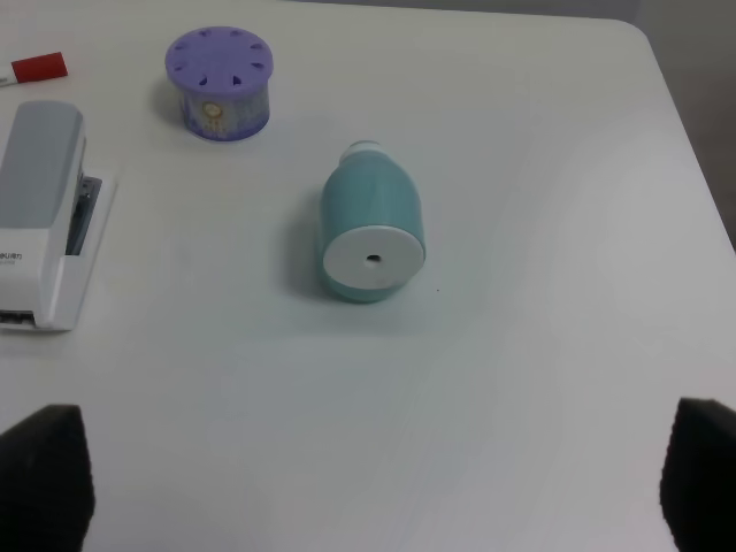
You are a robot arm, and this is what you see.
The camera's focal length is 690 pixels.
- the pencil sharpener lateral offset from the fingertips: 0.1 cm to the left
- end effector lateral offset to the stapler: 18.2 cm to the left
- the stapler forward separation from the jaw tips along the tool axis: 27.6 cm
